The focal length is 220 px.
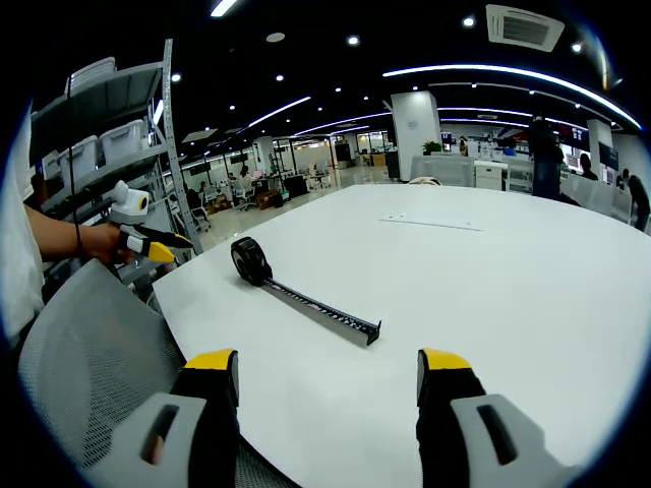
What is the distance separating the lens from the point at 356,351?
8.85 inches

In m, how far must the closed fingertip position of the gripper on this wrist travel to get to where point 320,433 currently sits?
0.10

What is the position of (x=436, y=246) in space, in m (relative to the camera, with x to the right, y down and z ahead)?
(0.226, -0.011, 0.411)

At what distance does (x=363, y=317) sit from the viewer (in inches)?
10.75

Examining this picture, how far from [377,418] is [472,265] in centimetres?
30.3

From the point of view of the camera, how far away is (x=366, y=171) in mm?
5395

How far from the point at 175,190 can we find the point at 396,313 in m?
1.13

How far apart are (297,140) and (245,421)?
6.38 m

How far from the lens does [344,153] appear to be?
5.47 m

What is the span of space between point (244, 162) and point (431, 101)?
537.7 cm

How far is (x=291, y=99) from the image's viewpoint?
13.778 feet

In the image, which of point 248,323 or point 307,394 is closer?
point 307,394

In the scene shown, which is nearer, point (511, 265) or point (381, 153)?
point (511, 265)

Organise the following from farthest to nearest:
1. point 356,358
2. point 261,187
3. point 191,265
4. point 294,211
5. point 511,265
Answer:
1. point 261,187
2. point 294,211
3. point 191,265
4. point 511,265
5. point 356,358

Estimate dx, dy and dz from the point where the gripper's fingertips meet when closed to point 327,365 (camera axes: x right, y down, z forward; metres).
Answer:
(-0.006, 0.064, 0.088)

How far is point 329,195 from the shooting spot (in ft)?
3.53

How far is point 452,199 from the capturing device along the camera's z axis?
70.5 cm

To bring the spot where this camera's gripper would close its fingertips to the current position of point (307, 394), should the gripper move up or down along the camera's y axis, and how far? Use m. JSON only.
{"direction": "down", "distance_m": 0.082}

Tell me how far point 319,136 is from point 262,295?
6.12 metres

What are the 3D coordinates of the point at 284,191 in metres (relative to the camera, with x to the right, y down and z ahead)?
(-1.074, -1.443, 4.950)

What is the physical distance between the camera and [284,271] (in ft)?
1.40

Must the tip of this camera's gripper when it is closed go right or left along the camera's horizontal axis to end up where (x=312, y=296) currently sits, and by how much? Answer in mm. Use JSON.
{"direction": "left", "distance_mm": 30}

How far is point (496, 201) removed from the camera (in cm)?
63.0

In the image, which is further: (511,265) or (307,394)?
(511,265)

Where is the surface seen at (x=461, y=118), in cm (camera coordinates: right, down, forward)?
(404.8, -408.5, 471.6)

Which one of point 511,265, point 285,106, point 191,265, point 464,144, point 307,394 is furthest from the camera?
point 285,106

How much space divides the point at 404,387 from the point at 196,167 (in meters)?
6.77
